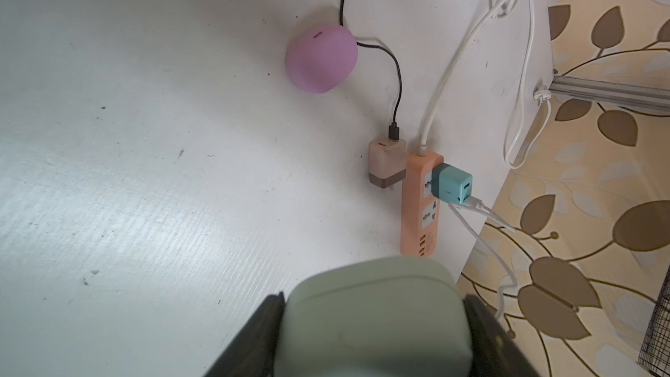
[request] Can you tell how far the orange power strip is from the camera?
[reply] About 36.2 centimetres.
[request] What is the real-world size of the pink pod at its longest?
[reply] About 5.9 centimetres.
